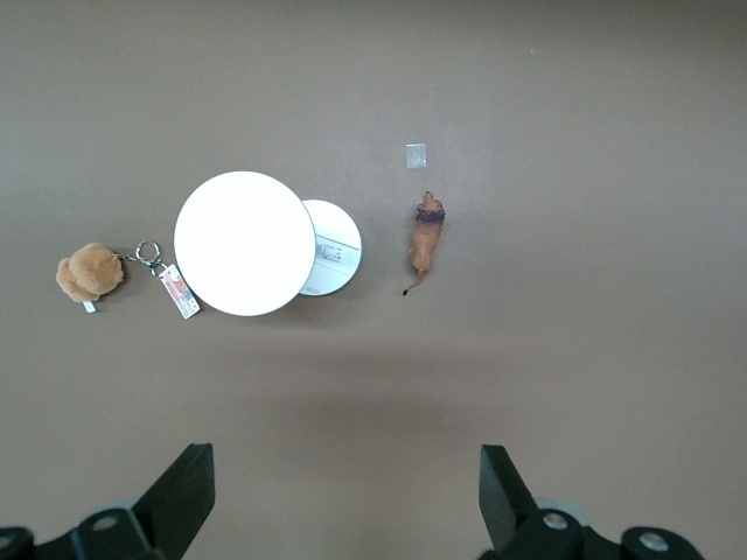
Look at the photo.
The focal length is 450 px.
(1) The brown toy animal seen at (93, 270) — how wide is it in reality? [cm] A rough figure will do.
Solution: The brown toy animal seen at (93, 270) has a width of 8 cm.
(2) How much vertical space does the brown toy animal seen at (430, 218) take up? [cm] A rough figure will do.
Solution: In this pose, the height of the brown toy animal seen at (430, 218) is 6 cm.
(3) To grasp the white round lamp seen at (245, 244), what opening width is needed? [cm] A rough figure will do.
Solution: Edge to edge, the white round lamp seen at (245, 244) spans 11 cm.
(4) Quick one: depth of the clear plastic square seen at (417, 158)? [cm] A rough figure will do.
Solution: The range from the camera to the clear plastic square seen at (417, 158) is 58 cm.
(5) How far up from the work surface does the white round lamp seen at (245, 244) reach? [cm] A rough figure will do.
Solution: In this pose, the height of the white round lamp seen at (245, 244) is 22 cm.
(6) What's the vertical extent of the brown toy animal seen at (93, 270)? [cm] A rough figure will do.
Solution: In this pose, the height of the brown toy animal seen at (93, 270) is 4 cm.
